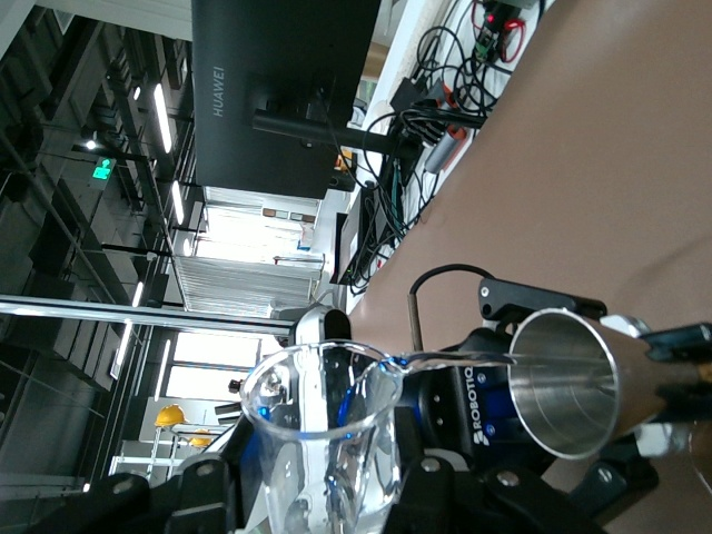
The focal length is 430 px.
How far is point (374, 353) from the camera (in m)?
0.157
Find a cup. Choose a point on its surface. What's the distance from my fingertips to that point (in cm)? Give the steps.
Where the fingertips would meet: pixel (330, 425), depth ~ 16.4 cm
Cup: pixel (319, 401), depth ~ 16.0 cm
Forward = object depth - fingertip depth = 16.0 - 16.4 = -0.4 cm
Right of the fingertips ~ -0.4 cm
Down from the fingertips ~ -1.1 cm
Straight-line distance = sqrt(forward**2 + right**2 + down**2) = sqrt((-0.4)**2 + (-0.4)**2 + (-1.1)**2) = 1.2 cm
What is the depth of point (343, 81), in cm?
84.3
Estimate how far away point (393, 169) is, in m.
0.952
